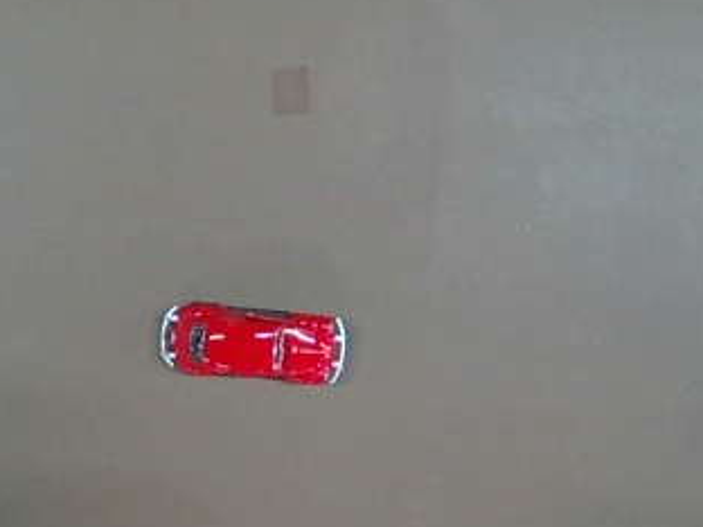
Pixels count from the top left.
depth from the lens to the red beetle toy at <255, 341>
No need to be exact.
In camera coordinates, the red beetle toy at <255, 341> has a depth of 54 centimeters.
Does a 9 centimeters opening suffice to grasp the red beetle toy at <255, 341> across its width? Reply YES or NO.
YES.
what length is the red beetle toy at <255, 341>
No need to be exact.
Lengthwise, the red beetle toy at <255, 341> comes in at around 12 centimeters.
